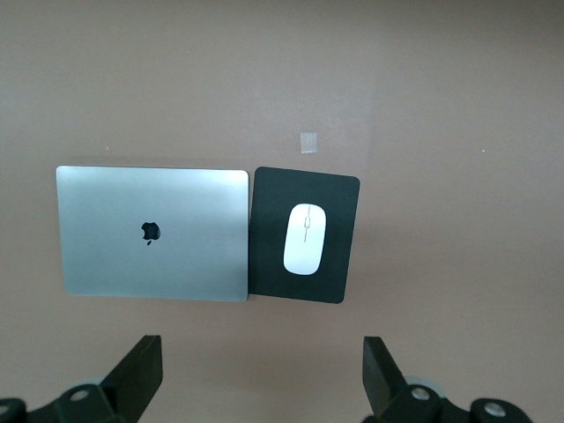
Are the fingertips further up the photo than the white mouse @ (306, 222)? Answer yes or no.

No.

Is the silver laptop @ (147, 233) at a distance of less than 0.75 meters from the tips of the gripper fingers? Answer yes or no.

Yes.

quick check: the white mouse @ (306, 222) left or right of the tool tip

Right.

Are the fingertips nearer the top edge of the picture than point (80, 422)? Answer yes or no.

Yes.

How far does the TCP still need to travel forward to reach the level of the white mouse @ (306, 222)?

Approx. 375 millimeters.

